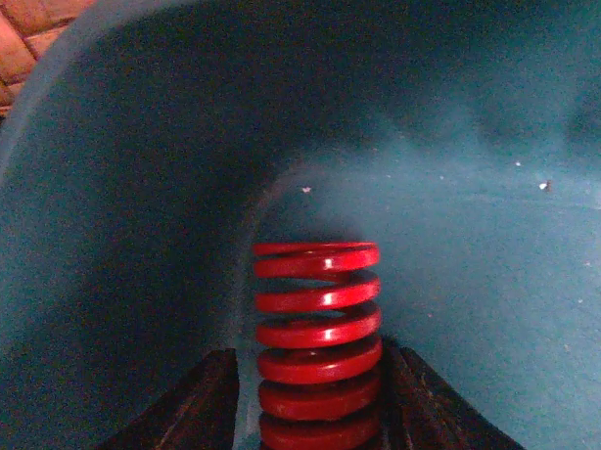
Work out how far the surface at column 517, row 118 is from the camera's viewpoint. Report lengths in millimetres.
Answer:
Approx. 67 millimeters.
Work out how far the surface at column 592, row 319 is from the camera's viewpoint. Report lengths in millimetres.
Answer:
Approx. 76 millimeters.
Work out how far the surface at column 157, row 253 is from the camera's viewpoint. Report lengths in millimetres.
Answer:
Approx. 93 millimeters.
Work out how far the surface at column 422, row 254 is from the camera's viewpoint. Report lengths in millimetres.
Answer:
Approx. 92 millimeters.
